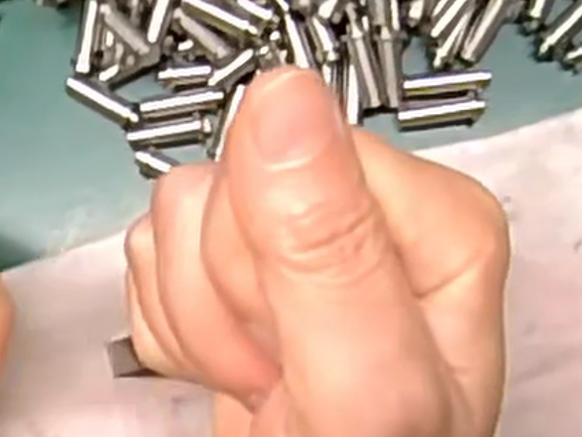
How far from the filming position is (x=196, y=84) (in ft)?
0.858

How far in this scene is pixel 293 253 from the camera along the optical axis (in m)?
0.153

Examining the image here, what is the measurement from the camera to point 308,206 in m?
0.153

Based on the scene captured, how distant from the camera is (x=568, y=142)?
25.9cm

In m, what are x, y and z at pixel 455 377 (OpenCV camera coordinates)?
(0.025, 0.024, 0.164)

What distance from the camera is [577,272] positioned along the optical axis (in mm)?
258

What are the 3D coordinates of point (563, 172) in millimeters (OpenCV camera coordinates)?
(65, -11, 259)

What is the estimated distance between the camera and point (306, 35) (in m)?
0.259

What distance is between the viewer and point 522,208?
0.261m

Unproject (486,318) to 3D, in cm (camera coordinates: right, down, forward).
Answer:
(3.1, 1.5, 17.1)

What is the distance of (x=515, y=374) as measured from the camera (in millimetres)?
257

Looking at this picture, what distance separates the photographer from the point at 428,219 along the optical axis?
16.8cm
